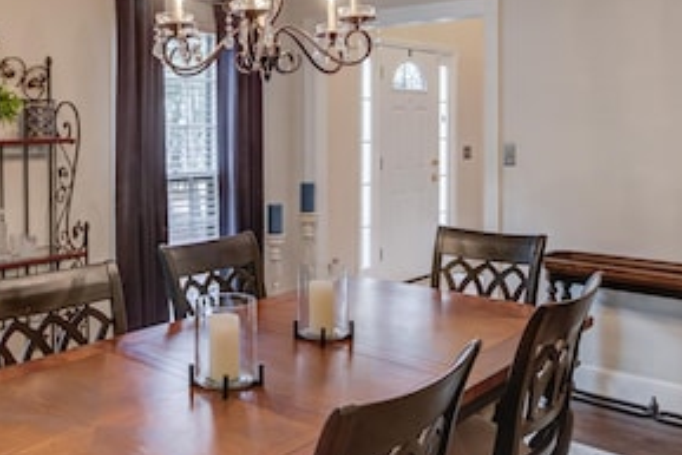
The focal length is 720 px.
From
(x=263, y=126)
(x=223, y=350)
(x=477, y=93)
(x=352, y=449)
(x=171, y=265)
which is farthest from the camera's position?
(x=477, y=93)

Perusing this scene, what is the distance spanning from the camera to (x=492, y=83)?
4229mm

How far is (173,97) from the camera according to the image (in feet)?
13.7

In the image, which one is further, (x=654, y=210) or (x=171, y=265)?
(x=654, y=210)

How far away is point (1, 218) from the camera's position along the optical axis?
334cm

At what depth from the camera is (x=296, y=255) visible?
5.09 m

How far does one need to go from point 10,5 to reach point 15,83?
0.39 meters

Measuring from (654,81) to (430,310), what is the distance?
6.36 feet

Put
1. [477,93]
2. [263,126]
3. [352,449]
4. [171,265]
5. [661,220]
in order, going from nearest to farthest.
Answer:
[352,449] → [171,265] → [661,220] → [263,126] → [477,93]

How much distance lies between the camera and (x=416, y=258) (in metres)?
6.42

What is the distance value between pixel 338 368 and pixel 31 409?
2.63 ft

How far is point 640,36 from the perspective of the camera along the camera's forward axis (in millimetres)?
3740

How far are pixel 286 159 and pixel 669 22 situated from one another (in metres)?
2.51

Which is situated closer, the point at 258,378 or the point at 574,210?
the point at 258,378

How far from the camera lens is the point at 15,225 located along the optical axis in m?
3.47

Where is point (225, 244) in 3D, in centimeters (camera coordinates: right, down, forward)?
(-47, 6, 292)

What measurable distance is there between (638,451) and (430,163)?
11.3 ft

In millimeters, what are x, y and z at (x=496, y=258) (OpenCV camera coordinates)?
(643, 111, 3158)

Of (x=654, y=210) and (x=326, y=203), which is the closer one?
(x=654, y=210)

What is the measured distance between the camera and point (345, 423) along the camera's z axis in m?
1.22

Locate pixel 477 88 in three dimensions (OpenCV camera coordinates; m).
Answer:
(1.28, -1.34, 6.84)

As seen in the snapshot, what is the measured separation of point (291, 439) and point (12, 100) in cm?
236

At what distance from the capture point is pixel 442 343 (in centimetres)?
233
